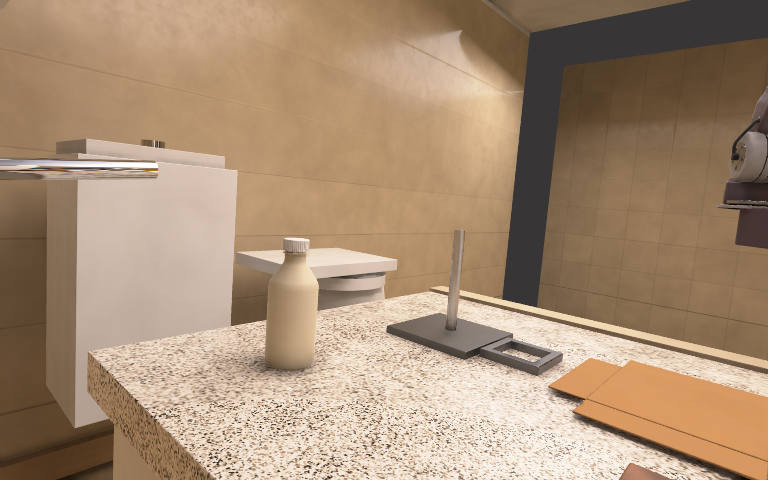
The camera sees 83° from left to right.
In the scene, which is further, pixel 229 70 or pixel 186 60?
pixel 229 70

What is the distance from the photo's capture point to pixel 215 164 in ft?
4.54

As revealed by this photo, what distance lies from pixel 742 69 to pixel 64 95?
4886mm

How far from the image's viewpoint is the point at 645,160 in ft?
14.11

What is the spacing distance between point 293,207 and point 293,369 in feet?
5.69

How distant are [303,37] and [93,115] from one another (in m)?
1.05

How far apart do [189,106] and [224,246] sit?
75.2cm

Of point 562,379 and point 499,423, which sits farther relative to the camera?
point 562,379

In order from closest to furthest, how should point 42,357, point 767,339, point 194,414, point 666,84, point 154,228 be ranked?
1. point 194,414
2. point 154,228
3. point 42,357
4. point 767,339
5. point 666,84

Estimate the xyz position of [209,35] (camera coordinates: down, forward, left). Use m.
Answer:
(-0.860, 1.844, 0.734)

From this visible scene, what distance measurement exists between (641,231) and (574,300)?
3.233 feet

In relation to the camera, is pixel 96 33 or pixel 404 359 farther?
pixel 96 33

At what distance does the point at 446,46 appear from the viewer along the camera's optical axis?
10.015 ft

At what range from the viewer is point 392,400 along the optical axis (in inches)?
21.26

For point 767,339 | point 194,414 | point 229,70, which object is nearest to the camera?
point 194,414

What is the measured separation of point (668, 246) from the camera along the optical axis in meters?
4.19

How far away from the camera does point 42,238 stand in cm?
150.9

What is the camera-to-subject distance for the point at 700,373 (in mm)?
723

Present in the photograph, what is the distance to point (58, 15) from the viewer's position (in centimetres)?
146.9

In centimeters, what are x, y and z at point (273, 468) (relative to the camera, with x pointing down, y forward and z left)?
(20.3, 39.0, 9.8)

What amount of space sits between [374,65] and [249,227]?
1223 millimetres

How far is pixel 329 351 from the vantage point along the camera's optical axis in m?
0.69

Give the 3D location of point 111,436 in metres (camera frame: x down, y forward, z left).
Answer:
(0.768, 1.712, 1.064)
